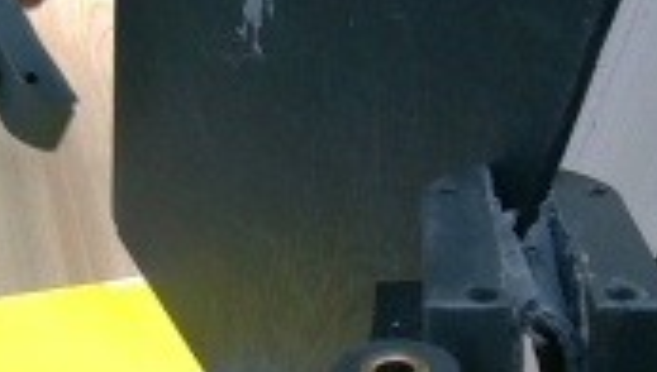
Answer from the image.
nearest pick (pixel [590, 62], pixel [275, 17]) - pixel [590, 62]
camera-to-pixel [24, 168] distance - 36 centimeters
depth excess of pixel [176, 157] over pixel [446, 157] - 11 centimeters
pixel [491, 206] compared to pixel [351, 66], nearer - pixel [491, 206]
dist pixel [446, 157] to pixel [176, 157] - 12 centimeters
